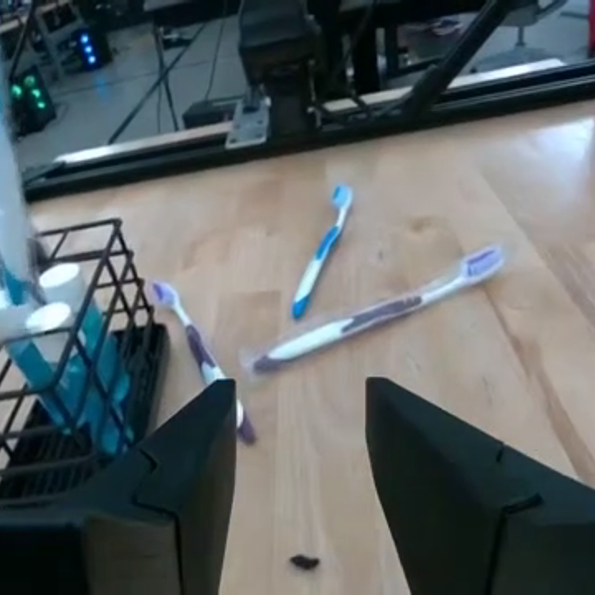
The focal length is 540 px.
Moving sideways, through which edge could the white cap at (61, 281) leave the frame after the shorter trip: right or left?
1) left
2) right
1
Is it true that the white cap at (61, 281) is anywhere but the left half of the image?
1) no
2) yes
1
